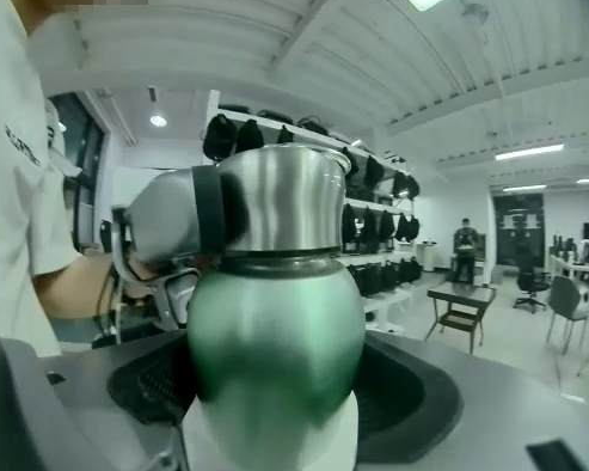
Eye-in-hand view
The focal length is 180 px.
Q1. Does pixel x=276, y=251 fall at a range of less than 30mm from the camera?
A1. No.

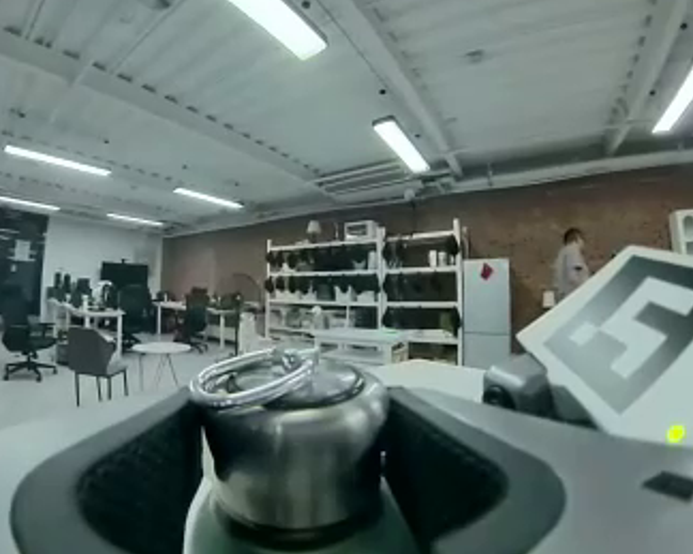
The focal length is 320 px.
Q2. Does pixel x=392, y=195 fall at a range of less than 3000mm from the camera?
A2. No.

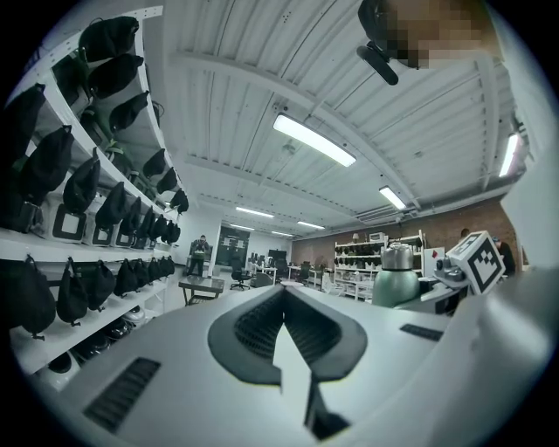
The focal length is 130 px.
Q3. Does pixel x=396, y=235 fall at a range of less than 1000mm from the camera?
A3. No.

